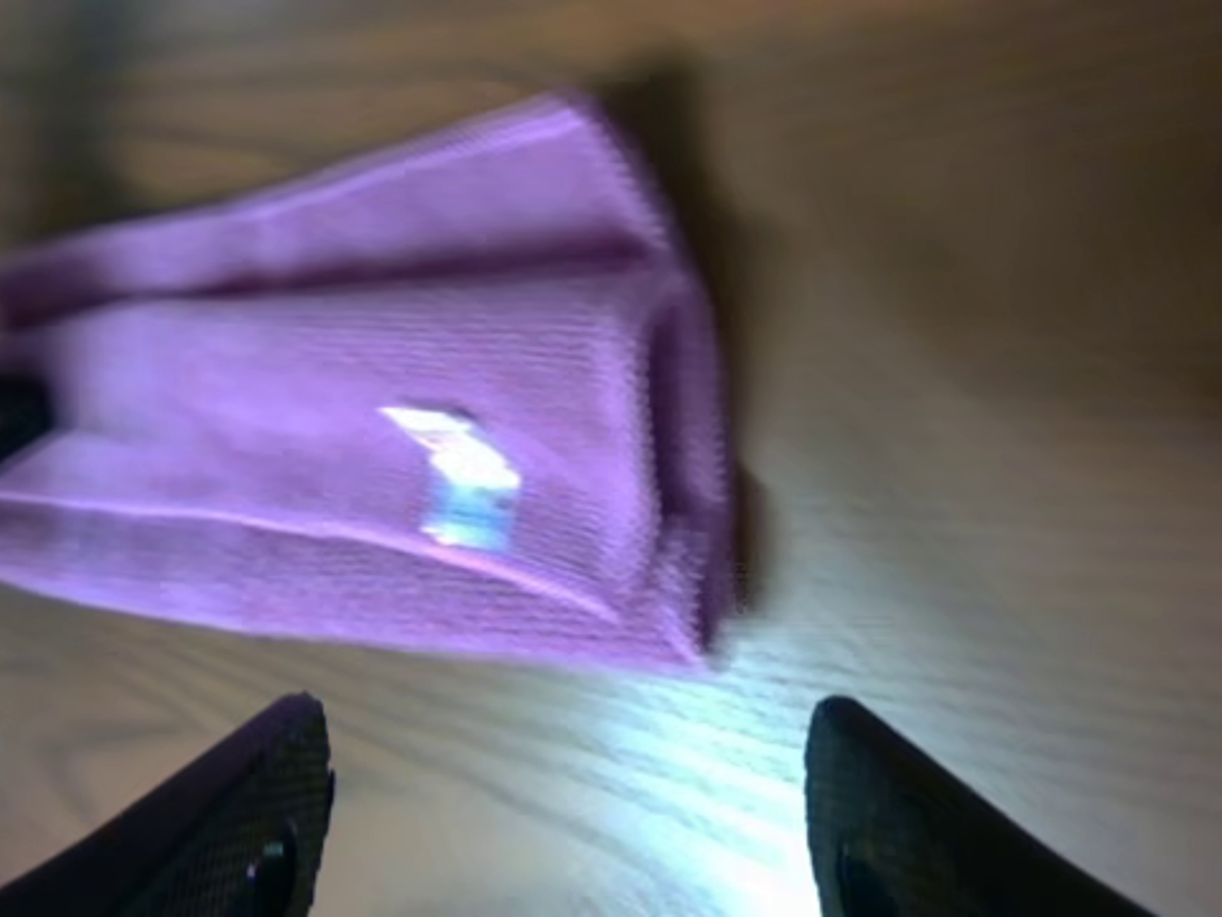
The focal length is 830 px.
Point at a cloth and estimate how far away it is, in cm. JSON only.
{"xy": [456, 281], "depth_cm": 18.6}
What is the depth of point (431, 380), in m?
0.178
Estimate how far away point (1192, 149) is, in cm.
12.8
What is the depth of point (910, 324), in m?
0.152
